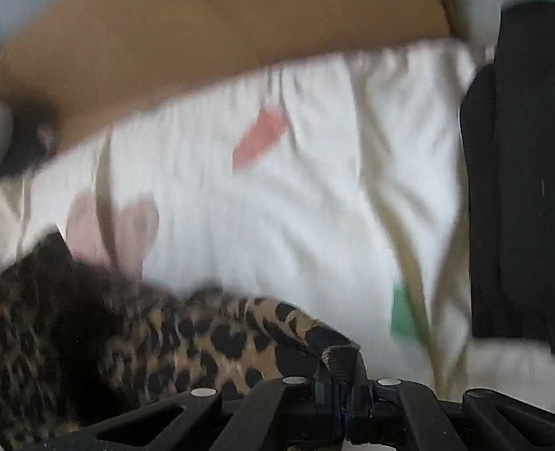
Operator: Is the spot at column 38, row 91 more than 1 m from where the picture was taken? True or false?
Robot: False.
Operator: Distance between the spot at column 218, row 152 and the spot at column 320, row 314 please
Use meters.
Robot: 0.230 m.
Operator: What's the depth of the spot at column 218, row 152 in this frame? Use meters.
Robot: 0.454 m.
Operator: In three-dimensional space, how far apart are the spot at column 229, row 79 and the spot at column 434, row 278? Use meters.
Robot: 0.399 m.
